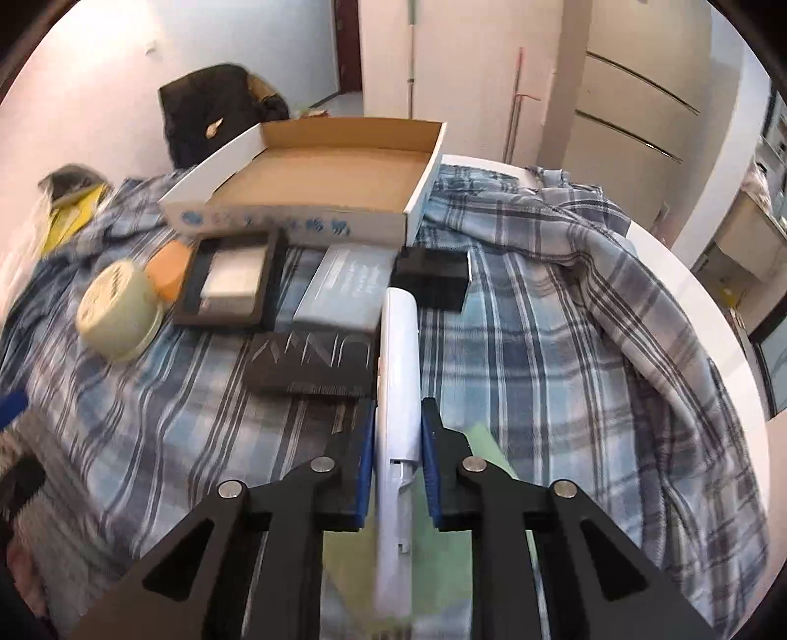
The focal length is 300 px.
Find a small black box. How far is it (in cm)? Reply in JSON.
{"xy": [433, 277], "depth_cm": 16.2}
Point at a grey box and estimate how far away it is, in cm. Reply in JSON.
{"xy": [344, 288], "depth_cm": 16.8}
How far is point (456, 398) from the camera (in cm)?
15.0
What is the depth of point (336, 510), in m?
0.065
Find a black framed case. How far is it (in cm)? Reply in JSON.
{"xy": [230, 283], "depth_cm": 17.2}
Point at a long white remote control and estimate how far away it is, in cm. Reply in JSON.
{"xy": [400, 355], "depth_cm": 11.5}
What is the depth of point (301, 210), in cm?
17.9
